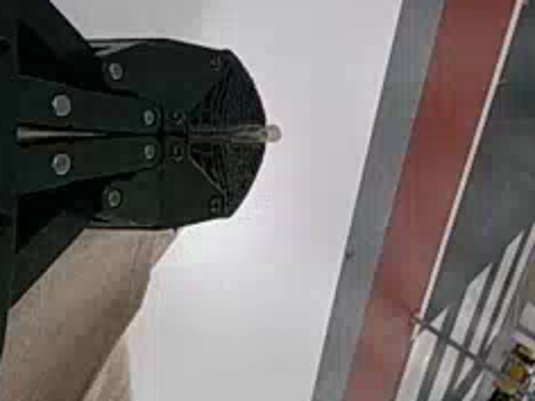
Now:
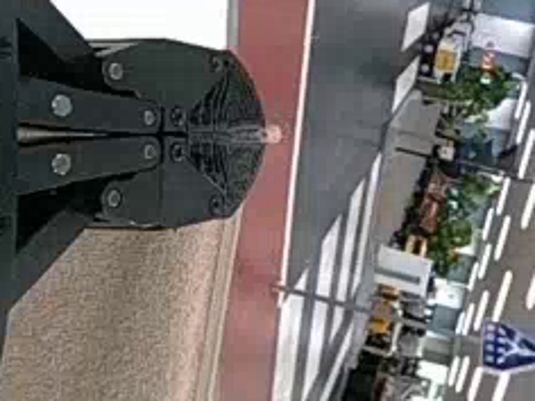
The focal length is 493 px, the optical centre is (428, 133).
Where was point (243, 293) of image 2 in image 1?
[382, 316]
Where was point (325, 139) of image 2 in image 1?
[492, 183]
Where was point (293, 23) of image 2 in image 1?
[483, 66]
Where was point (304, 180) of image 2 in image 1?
[463, 220]
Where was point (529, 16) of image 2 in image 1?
out of view
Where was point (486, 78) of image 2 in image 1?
out of view
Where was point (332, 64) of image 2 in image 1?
[513, 111]
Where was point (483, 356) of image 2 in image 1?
out of view
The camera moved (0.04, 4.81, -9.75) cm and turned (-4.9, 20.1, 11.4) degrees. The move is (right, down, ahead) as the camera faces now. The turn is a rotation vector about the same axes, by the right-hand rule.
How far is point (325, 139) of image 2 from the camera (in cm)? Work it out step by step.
In image 1: (492, 183)
Lens distortion: small
Corrected for the turn = (492, 183) rotated by (4.9, -20.1, -11.4) degrees = (323, 145)
Disparity in y = 145 - 139 = 6 px, too small to triangulate
Estimated depth ≈ 412.0 cm
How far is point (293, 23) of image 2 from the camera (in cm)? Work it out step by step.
In image 1: (483, 66)
Lens distortion: small
Corrected for the turn = (483, 66) rotated by (4.9, -20.1, -11.4) degrees = (288, 28)
Disparity in x = 288 - 293 = -5 px, too small to triangulate
Estimated depth ≈ 284.5 cm
